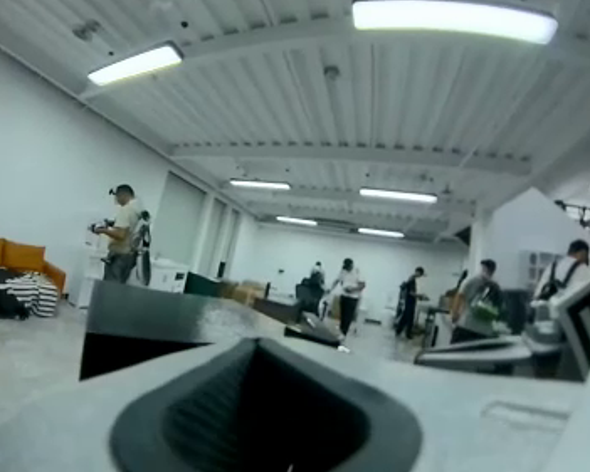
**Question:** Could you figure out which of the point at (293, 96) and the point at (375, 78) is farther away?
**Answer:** The point at (293, 96) is further away.

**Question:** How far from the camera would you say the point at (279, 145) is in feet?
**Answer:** Approximately 11.3 ft.

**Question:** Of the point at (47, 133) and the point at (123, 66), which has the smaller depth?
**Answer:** Pretty sure it's the point at (123, 66).

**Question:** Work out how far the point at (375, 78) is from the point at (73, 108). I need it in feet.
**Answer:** roughly 11.4 ft

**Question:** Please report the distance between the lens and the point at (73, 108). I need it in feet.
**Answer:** Looks like 7.0 ft.

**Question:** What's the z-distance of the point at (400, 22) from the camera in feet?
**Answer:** It's roughly 3.7 ft from the lens.

